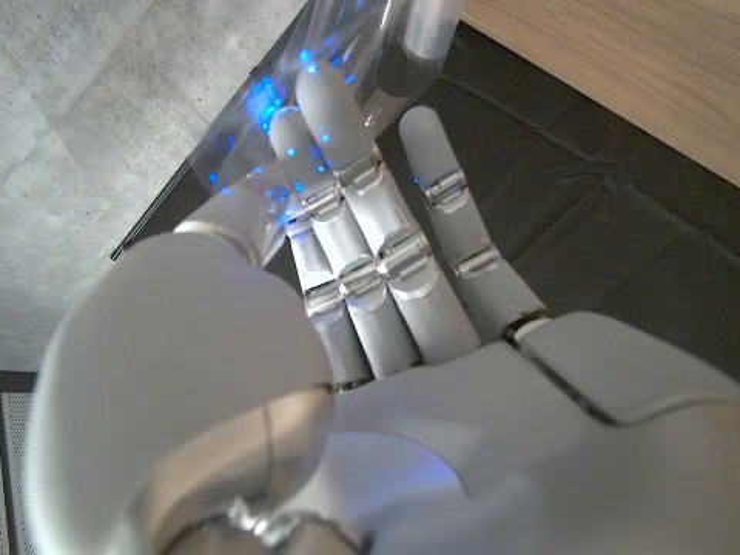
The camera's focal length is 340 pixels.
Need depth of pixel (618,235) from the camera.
46.6 centimeters

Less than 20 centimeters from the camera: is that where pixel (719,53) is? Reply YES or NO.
NO

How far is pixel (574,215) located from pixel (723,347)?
20.7 centimeters

